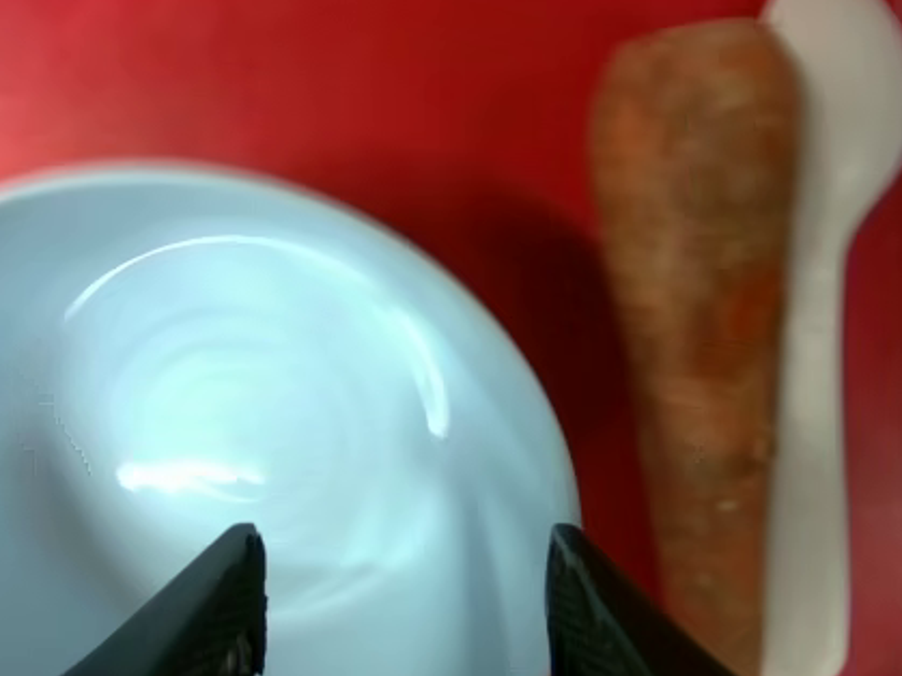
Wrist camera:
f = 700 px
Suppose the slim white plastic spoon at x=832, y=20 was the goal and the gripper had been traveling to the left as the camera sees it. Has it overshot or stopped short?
overshot

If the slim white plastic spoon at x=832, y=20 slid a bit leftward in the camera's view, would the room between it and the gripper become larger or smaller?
smaller

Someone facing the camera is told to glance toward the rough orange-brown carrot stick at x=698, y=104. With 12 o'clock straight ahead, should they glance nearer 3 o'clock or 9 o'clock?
9 o'clock

